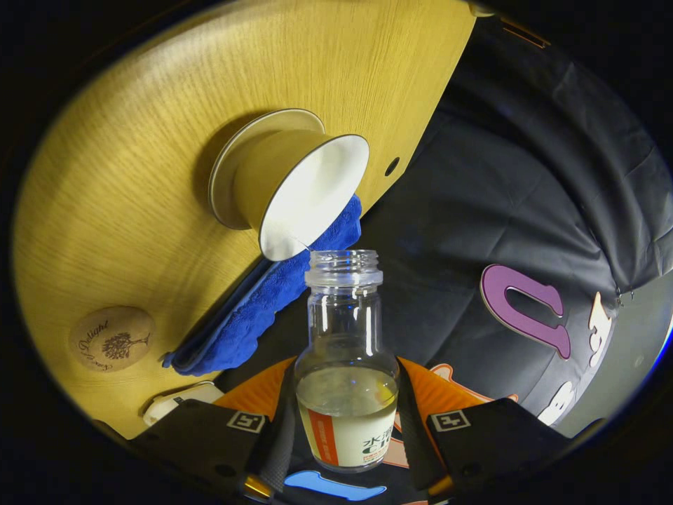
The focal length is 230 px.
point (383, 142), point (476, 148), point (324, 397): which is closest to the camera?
point (324, 397)

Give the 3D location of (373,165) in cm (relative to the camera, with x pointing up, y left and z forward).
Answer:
(17.1, -6.2, 35.9)

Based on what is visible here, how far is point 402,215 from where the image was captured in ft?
1.941

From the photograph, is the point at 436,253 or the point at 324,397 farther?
the point at 436,253

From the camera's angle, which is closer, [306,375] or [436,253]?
[306,375]

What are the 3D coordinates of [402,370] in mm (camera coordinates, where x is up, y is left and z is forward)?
(-79, -38, 111)

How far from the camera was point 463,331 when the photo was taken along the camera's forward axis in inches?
16.94

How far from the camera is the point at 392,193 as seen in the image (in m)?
0.609

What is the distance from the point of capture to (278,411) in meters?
0.073

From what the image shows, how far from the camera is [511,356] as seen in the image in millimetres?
372

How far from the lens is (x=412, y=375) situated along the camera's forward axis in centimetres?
10.3

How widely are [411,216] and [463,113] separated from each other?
550 mm

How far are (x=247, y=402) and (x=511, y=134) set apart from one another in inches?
39.71

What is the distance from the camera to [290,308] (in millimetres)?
485

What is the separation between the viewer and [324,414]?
9.0cm

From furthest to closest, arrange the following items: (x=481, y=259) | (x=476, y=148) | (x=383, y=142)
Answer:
(x=476, y=148)
(x=481, y=259)
(x=383, y=142)

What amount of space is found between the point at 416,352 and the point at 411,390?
43.3cm

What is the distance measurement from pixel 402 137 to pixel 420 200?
26.8cm

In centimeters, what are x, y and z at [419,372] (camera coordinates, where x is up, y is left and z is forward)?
(-7.8, -4.7, 10.4)

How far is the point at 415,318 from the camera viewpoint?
0.479m

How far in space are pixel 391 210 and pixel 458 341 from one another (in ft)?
1.400
